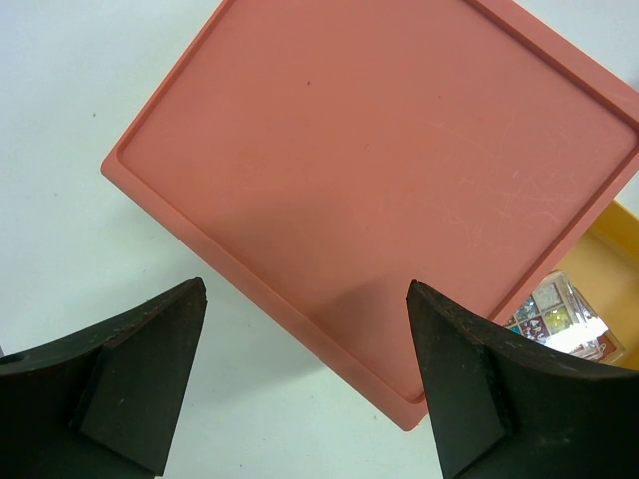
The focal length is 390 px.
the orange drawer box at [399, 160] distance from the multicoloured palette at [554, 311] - 8.2 inches
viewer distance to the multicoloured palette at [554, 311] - 11.8 inches
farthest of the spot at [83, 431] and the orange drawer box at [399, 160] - the orange drawer box at [399, 160]
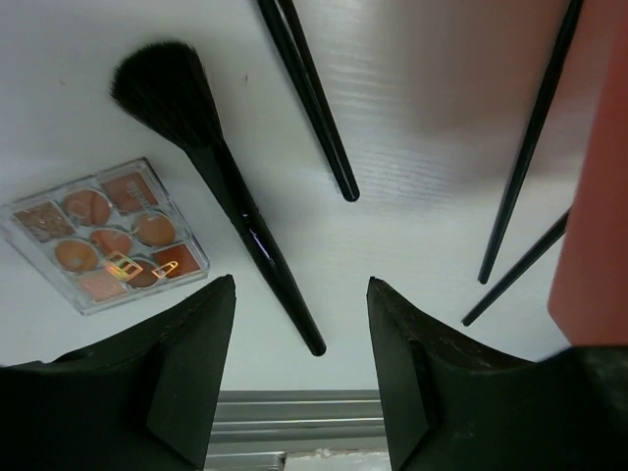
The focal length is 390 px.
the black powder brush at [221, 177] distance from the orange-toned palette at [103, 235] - 2.5 inches
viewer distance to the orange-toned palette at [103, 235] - 7.1 inches
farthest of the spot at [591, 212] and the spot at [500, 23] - the spot at [500, 23]
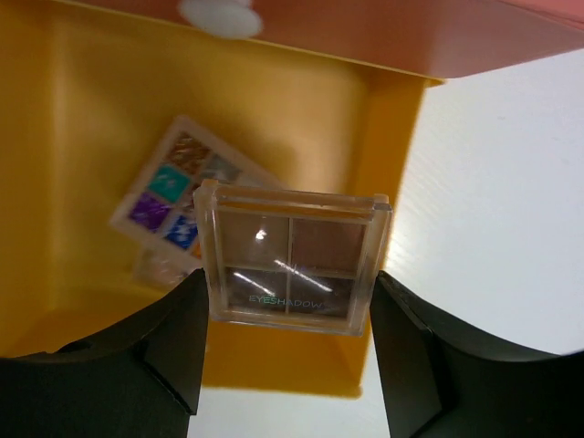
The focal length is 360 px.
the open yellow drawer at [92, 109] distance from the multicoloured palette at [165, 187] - 2.3 inches
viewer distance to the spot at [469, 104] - 9.3 inches
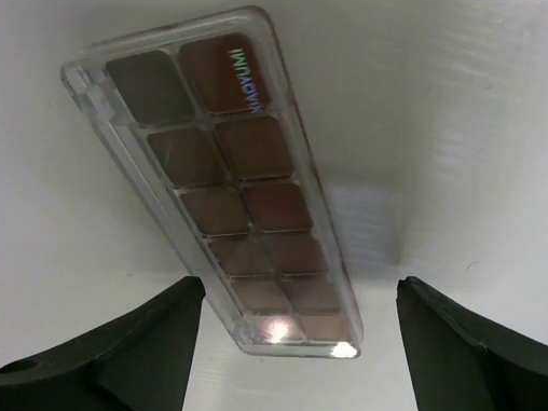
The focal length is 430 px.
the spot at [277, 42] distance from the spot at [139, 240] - 3.4 inches
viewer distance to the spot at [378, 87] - 4.2 inches
